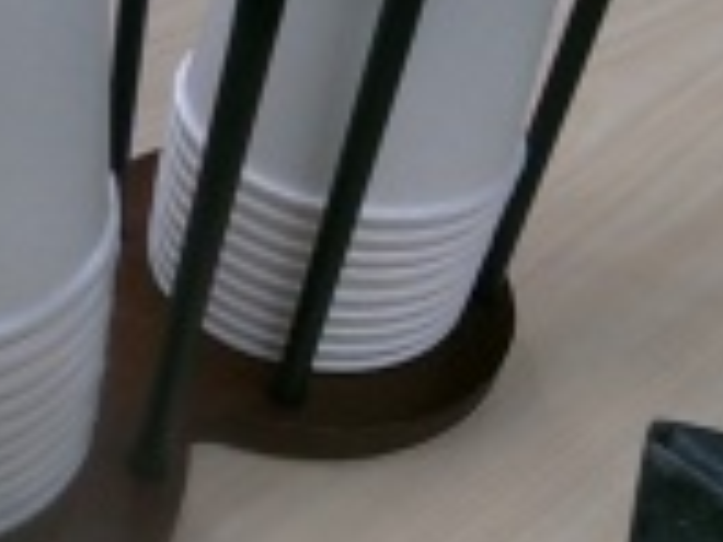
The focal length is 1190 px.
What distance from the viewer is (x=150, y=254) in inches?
10.98

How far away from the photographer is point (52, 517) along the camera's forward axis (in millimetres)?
215

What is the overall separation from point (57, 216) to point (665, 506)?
4.34 inches

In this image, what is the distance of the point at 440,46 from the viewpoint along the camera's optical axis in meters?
0.23

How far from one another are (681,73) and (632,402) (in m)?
0.17

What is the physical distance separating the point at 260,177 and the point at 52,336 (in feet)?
0.21

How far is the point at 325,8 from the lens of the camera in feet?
0.72

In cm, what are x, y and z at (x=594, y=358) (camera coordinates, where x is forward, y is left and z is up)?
(31.0, -5.5, -2.2)

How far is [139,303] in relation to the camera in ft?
0.88

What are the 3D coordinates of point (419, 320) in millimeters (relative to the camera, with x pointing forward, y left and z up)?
(265, -11, -11)

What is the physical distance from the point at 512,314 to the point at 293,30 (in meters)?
0.10

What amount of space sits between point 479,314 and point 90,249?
0.404 feet

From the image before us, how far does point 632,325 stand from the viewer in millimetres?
325

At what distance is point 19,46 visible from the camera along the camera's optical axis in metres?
0.16

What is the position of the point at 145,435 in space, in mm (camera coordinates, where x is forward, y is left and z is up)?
(222, 41, -31)

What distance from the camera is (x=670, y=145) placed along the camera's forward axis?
40.1 centimetres

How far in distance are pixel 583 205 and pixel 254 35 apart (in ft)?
0.68

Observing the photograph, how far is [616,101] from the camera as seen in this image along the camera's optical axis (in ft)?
1.36
